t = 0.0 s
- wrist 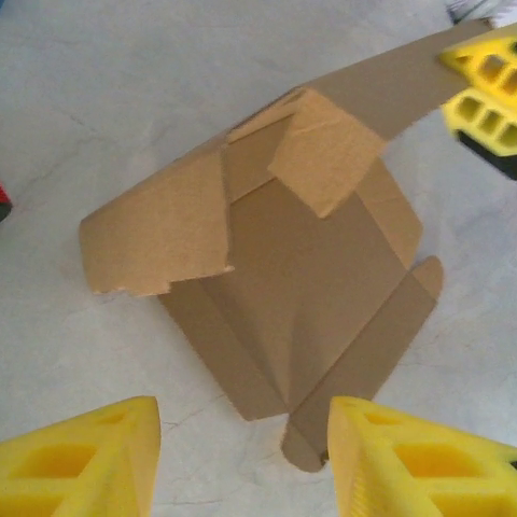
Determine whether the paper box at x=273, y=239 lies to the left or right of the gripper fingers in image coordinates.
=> Right
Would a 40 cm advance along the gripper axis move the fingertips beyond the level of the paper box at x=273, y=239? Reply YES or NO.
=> YES
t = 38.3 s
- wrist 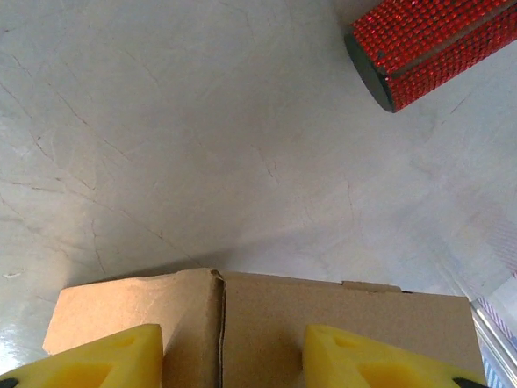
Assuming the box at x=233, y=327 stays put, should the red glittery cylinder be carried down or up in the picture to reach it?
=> Down
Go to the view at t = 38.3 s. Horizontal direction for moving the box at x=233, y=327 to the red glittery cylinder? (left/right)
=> Right
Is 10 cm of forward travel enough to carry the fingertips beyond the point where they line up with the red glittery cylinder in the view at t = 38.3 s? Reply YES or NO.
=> YES
